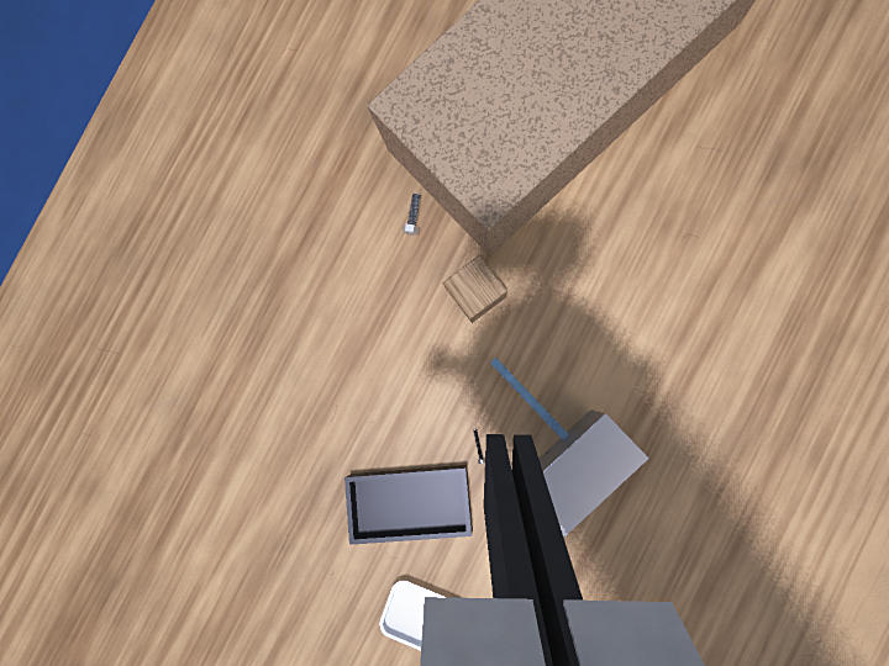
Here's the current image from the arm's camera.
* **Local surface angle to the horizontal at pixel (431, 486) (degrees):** 0
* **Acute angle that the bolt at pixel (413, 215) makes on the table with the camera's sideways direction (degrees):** 80
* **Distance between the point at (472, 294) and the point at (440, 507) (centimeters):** 13.6
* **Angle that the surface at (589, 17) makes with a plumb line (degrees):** 90
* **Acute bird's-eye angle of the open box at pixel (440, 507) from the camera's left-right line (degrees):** 5
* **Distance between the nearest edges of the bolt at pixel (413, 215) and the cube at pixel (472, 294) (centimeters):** 4.0
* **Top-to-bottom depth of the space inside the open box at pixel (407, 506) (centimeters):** 1.4
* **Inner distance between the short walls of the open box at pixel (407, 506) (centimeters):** 6.9
